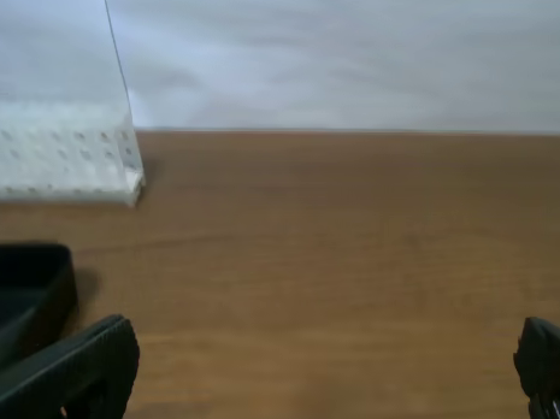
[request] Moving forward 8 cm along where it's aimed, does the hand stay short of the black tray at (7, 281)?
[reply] Yes
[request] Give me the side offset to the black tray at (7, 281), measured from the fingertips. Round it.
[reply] Roughly 26 cm to the left.
